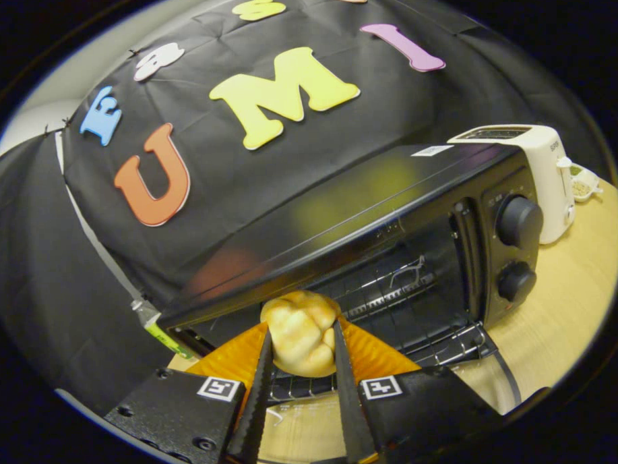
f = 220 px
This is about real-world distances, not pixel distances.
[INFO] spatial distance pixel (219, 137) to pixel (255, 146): 11.1 centimeters.
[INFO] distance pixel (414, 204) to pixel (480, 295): 11.6 centimeters.
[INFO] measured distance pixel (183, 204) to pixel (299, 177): 33.1 centimeters.
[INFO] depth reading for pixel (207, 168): 50.3 centimeters.
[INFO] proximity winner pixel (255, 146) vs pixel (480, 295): Pixel (480, 295).
